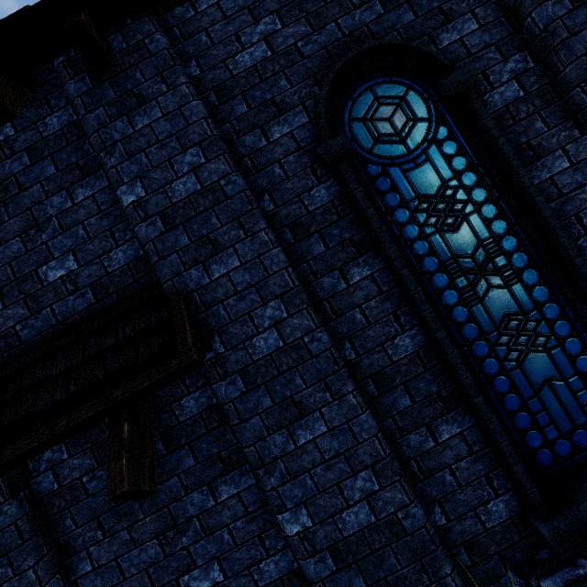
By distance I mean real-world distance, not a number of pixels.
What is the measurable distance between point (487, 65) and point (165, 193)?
122 inches

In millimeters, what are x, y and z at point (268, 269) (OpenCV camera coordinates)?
(-207, -199, 2408)

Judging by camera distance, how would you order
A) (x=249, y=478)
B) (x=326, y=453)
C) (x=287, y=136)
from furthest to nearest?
1. (x=287, y=136)
2. (x=249, y=478)
3. (x=326, y=453)

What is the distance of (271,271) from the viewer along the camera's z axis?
2.40m

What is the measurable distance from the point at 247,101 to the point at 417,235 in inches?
79.0

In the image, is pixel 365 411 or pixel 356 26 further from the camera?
pixel 356 26

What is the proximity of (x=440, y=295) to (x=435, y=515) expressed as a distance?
1814 millimetres

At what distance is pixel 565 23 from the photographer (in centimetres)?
243

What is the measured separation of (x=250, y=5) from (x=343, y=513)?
4546 millimetres

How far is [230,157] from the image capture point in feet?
8.29

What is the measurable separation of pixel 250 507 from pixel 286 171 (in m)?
2.95

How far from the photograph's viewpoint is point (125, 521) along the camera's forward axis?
2525 millimetres

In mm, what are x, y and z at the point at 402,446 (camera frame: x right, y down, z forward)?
(911, 1279, 2459)

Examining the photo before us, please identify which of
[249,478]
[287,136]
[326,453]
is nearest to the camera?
[326,453]

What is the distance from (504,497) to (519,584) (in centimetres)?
58

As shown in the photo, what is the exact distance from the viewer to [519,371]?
2.48 meters

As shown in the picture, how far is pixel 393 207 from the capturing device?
263 centimetres

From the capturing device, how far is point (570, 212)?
2525 millimetres

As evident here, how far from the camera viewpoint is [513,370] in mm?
2480

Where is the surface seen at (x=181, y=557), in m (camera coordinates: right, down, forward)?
(-0.95, 2.23, 2.48)

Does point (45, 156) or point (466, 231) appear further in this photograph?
point (45, 156)

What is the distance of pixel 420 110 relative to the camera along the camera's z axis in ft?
8.81

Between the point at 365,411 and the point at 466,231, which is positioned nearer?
the point at 365,411
